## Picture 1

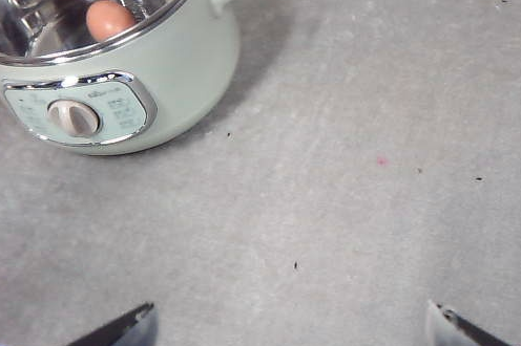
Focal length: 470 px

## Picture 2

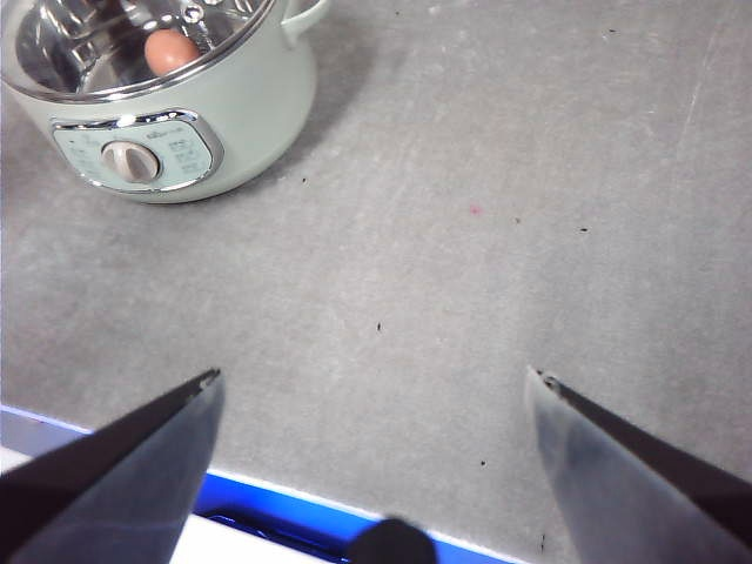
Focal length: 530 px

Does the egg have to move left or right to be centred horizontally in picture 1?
Right

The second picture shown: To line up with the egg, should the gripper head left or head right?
Left

